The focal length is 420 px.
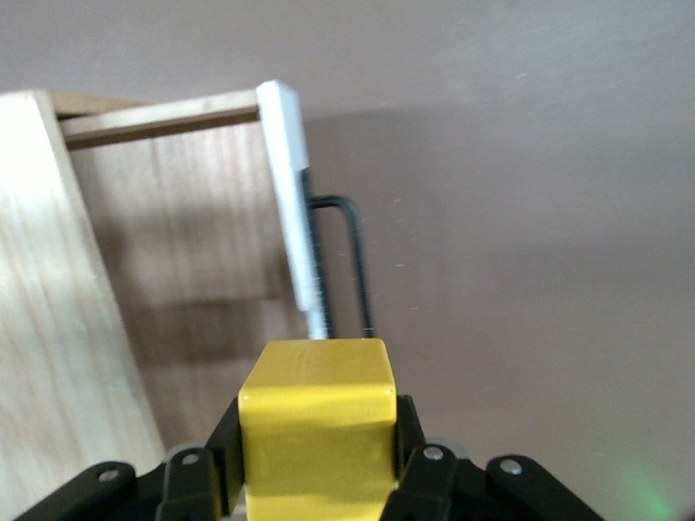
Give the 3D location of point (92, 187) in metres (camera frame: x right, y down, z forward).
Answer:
(-0.192, -0.056, 0.311)

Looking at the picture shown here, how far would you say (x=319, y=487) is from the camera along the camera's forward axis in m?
0.13

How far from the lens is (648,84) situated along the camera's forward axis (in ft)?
1.27

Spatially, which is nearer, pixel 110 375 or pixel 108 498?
pixel 108 498

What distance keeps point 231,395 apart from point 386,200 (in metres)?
0.24

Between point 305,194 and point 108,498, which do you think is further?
point 305,194

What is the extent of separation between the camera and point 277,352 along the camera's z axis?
152 mm

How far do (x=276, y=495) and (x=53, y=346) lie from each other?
219mm

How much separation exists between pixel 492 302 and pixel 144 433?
0.35 m

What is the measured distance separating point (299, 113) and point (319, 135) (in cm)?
2.9

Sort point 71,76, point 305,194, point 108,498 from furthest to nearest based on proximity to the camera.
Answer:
point 71,76, point 305,194, point 108,498

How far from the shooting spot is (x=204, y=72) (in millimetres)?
417

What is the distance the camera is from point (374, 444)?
12.6cm

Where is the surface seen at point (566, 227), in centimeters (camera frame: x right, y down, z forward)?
(22.3, -3.6, 43.2)

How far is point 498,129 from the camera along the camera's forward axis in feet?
1.34

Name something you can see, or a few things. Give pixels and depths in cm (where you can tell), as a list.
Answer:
- handle [359,261]
- block [315,419]: 12.4 cm

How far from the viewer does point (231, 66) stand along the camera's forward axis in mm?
413

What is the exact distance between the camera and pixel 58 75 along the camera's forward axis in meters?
0.43
